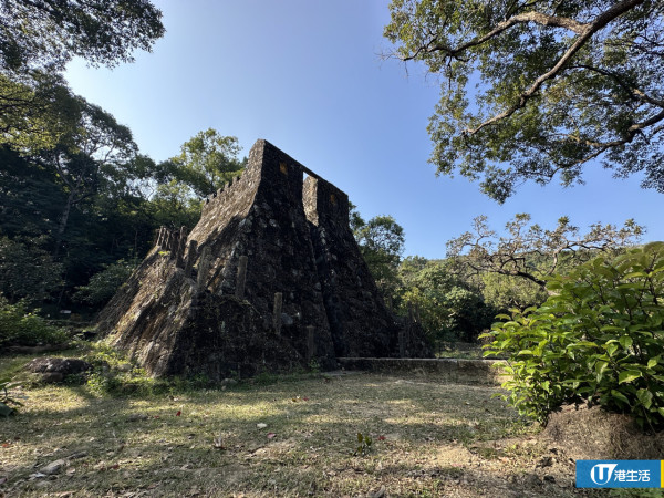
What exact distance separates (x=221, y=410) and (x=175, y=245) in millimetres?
8182

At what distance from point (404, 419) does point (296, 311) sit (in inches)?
254

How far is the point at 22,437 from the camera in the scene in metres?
3.05

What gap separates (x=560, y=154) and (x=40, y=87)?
24.3m

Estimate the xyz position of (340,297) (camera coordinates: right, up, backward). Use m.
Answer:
(0.35, -2.04, -11.96)

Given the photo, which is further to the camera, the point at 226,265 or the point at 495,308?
the point at 495,308

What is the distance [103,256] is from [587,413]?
29.8 meters

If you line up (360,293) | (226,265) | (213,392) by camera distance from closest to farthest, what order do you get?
(213,392) < (226,265) < (360,293)

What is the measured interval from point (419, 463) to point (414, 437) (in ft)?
2.21

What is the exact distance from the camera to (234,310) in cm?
737

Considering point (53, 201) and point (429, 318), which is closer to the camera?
point (429, 318)

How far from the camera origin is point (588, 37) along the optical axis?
5.49 metres

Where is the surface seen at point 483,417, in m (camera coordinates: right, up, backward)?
(1.94, -2.17, -3.64)

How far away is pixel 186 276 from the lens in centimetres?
811

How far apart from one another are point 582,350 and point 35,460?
4.73 m

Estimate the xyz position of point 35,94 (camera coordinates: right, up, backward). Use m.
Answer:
(-15.03, 7.84, -14.35)

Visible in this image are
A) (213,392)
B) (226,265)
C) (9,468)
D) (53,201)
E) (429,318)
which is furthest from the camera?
(53,201)

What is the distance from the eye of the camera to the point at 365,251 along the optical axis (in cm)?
2453

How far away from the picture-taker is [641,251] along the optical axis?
2.11 m

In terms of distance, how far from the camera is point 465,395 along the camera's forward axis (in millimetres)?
5328

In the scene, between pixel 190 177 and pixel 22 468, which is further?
pixel 190 177

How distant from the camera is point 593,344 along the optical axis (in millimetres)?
2025

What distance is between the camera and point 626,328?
2008mm
